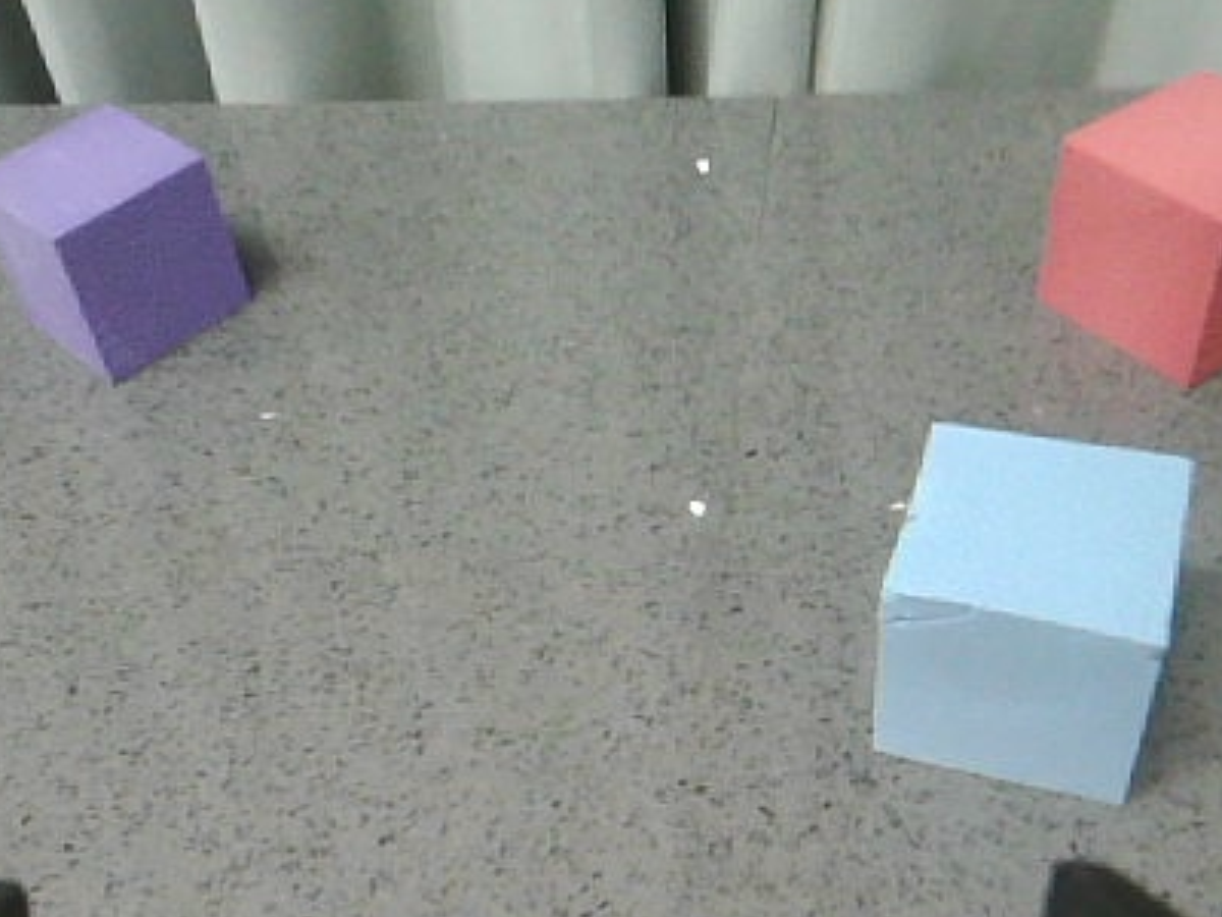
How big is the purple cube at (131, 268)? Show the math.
Real span ≈ 8.3 cm
Opposite edges: (60, 126), (171, 347)
Span in pixels = √((171 − 60)² + (347 − 126)²) = 247 px
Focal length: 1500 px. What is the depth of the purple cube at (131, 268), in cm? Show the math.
Distance from the camera = focal length × real span / span in pixels = 1500 × 8.3 / 247 = 50.4 cm
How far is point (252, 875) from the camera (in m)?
0.375
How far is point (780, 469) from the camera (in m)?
0.452
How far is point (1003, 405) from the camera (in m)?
0.459
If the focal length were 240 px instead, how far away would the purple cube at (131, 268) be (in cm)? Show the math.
Distance from the camera = focal length × real span / span in pixels = 240 × 8.3 / 247 = 8.1 cm
